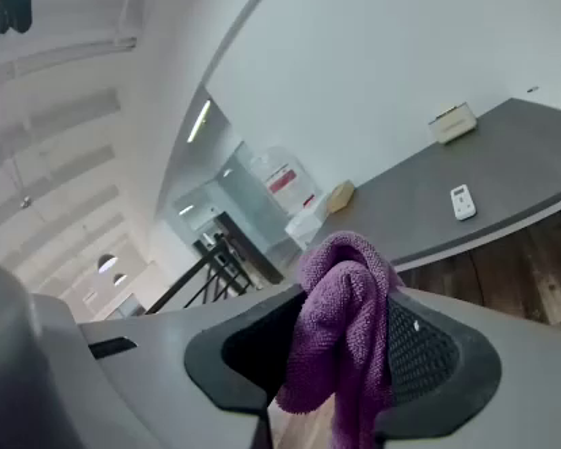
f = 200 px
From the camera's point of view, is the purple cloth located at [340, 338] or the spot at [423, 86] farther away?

The spot at [423, 86], it's more distant.

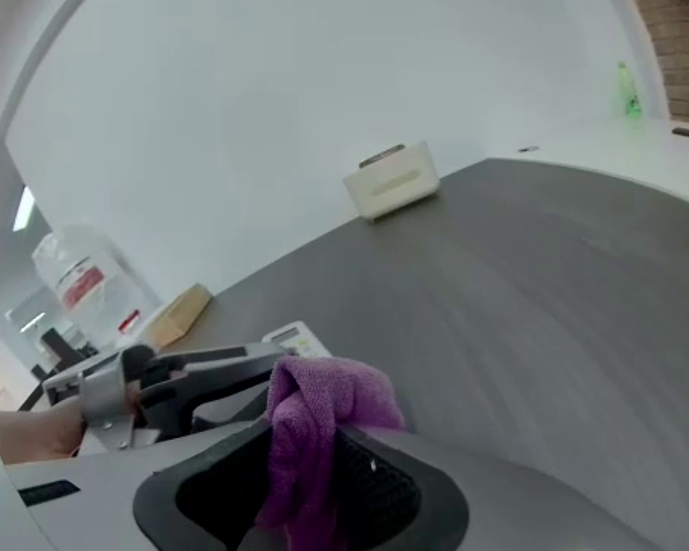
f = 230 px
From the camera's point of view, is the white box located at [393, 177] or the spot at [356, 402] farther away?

The white box located at [393, 177], it's more distant.

